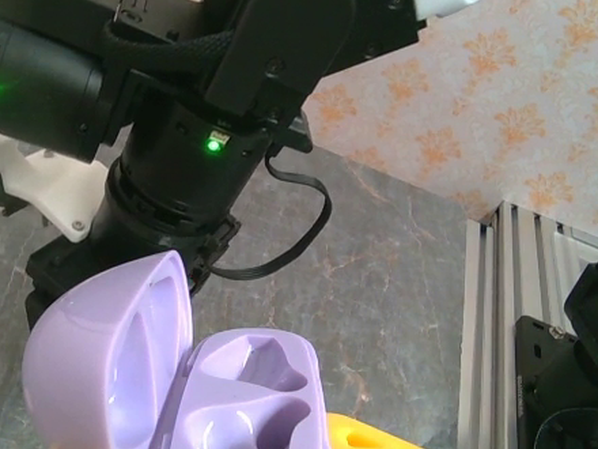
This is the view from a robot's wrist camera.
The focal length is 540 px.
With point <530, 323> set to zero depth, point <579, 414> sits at -11.5cm.
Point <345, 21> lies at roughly 16.8cm from the camera.
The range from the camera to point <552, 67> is 61.4cm.
